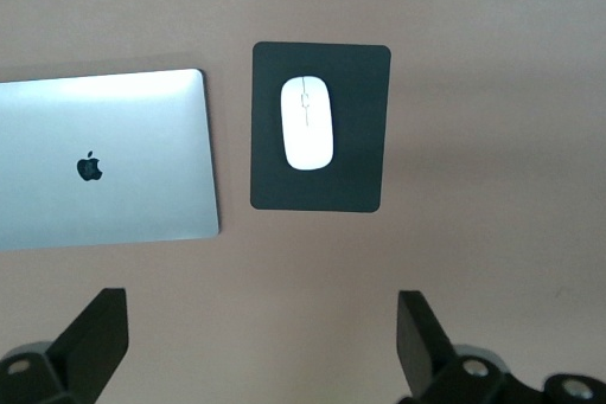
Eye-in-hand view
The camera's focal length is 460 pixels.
How far is the white mouse beyond where the jaws currently end, along the gripper axis in cm? Tell me briefly.
Answer:
It's 37.7 centimeters.
Please state the horizontal and vertical adjustment that aligns the gripper's axis with the white mouse. Give it in cm. Tell me briefly.
Answer:
2.8 centimeters right and 6.4 centimeters up in the gripper frame.
